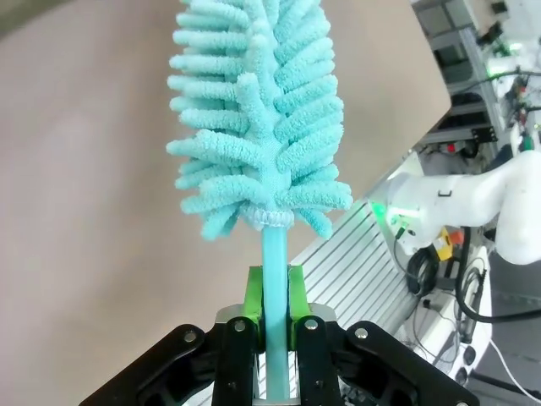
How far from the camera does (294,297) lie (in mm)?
121

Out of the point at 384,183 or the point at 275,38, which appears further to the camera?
the point at 384,183

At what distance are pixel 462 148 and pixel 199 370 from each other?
8.442 feet

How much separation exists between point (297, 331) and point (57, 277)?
29.9 cm

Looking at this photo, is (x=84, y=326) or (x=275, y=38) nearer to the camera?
(x=275, y=38)

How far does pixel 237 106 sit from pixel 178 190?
25.6 centimetres

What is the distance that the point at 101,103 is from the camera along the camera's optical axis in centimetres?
29.0

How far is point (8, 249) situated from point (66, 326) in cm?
11.0

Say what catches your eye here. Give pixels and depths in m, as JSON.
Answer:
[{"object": "teal fluffy duster", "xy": [258, 119], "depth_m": 0.101}]

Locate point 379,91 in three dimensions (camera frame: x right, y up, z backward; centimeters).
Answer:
(19.4, 21.0, -50.7)

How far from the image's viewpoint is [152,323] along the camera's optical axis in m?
0.331

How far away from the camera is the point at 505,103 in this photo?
127.8 cm

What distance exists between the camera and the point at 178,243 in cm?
34.6

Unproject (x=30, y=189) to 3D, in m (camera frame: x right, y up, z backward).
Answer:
(-0.257, 0.019, -0.255)

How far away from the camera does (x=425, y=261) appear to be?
2.665 feet

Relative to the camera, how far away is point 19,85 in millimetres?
236

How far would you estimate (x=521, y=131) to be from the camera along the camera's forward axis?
1.293 m

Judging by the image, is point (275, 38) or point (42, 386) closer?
point (275, 38)
